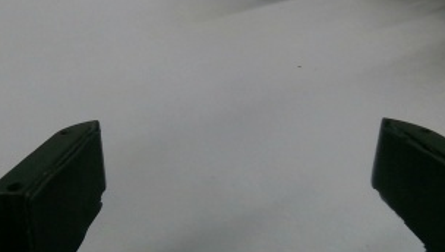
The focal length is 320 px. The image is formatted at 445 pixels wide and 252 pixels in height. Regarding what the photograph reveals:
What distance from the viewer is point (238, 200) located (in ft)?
0.49

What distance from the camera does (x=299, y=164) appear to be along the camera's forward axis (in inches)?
6.49

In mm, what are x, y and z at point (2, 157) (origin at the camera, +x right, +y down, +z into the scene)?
(-115, 17, 159)

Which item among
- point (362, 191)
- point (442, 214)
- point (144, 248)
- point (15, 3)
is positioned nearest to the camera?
point (442, 214)

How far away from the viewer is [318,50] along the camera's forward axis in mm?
229

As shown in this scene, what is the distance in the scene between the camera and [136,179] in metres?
0.15

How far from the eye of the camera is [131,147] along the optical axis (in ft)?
0.55

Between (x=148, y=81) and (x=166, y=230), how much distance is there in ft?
0.33

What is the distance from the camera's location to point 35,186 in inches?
2.38

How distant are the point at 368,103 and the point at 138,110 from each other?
138 mm

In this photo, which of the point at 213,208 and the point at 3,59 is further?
the point at 3,59

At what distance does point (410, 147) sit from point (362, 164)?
91mm

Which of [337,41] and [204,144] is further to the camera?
[337,41]

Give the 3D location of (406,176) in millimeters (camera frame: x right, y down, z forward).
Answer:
(46, 13, 83)

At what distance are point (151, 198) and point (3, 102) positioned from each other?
0.12 m

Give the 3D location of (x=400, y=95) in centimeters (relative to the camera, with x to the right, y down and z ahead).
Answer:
(10.9, -1.9, 20.1)

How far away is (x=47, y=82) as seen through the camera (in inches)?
7.76

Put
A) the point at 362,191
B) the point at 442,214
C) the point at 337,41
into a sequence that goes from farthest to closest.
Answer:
1. the point at 337,41
2. the point at 362,191
3. the point at 442,214

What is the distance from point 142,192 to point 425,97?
0.580 ft

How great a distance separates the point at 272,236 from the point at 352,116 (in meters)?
0.09

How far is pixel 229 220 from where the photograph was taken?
5.65 inches

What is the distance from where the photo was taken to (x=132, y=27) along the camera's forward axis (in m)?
0.24

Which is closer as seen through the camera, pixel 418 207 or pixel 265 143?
pixel 418 207
